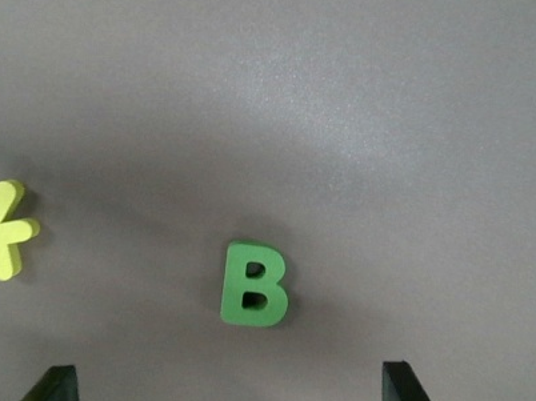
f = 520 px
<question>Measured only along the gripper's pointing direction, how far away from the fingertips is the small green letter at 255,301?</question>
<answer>Around 3.5cm.</answer>
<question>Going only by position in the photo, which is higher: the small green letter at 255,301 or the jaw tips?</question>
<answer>The small green letter at 255,301.</answer>
